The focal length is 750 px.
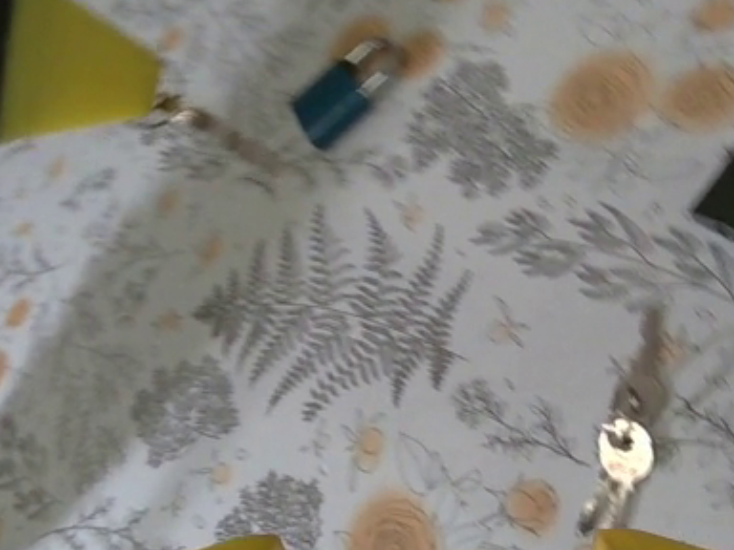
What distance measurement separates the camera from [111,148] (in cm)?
50.1

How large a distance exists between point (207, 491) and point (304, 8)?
0.271 meters

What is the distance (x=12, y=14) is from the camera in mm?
154

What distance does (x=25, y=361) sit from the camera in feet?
1.518

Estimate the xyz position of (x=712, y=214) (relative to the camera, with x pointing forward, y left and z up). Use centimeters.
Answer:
(23.9, -11.4, 2.0)

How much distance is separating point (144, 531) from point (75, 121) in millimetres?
241

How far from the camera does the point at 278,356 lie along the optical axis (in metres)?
0.344

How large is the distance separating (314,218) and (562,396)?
15.8cm

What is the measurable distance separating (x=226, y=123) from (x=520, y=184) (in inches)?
8.00

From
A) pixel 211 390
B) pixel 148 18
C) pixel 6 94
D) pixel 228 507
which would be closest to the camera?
pixel 6 94

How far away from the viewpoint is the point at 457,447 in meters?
0.274

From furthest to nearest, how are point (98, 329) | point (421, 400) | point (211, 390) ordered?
1. point (98, 329)
2. point (211, 390)
3. point (421, 400)

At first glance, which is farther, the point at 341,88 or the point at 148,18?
the point at 148,18

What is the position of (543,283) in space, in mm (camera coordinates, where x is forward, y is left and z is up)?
(279, -67, -3)

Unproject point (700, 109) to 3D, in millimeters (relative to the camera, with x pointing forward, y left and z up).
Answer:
(267, -124, 61)

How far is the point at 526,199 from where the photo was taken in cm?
29.7

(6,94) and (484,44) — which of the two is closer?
(6,94)

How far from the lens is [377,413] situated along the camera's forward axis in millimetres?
300

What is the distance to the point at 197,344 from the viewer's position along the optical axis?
379 millimetres

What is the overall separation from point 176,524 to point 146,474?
0.035 metres

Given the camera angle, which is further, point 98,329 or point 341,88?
point 98,329

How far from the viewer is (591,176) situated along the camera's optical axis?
0.931 ft

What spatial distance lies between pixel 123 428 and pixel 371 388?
0.152 m
